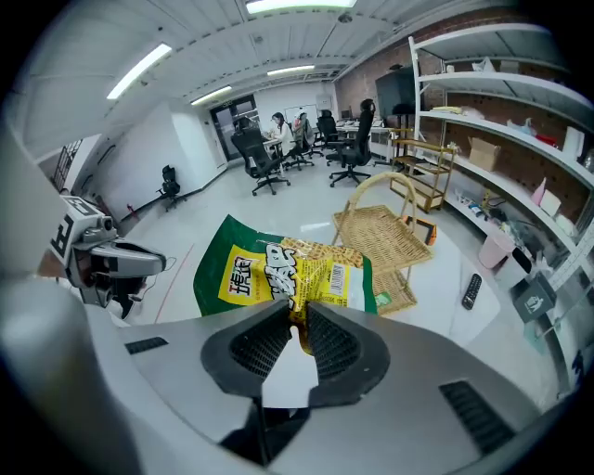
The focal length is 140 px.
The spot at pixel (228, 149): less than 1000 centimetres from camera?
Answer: Yes
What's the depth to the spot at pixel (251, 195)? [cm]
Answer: 232.5 centimetres
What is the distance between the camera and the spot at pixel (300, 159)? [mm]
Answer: 3359 millimetres
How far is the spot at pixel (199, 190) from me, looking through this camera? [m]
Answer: 3.506 metres
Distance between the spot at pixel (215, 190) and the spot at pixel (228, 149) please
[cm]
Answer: 307.7 centimetres
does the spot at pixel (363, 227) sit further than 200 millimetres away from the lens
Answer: Yes
